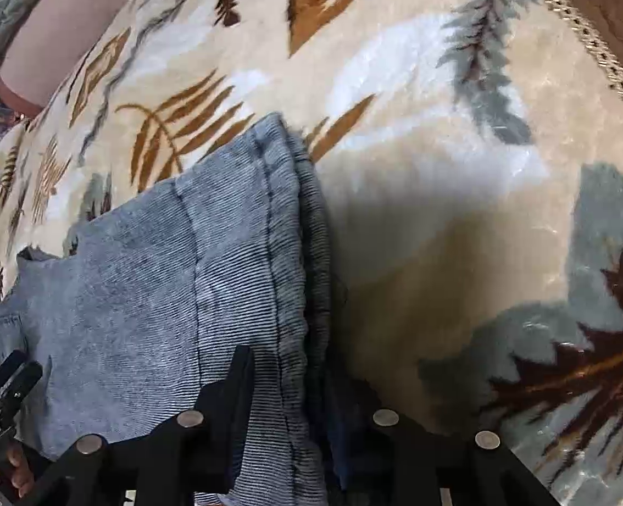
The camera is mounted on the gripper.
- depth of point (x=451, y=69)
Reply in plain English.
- 0.119 meters from the camera.
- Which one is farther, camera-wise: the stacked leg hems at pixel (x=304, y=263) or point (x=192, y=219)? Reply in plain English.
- point (x=192, y=219)
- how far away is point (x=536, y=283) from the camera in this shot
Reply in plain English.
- 0.096 meters from the camera.
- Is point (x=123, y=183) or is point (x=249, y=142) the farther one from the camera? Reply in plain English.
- Point (x=123, y=183), by depth.
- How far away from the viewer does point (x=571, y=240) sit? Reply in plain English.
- Looks like 0.091 meters.
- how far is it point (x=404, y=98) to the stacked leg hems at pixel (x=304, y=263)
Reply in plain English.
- Approximately 0.082 meters.
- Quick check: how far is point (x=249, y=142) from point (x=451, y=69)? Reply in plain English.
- About 0.094 meters.
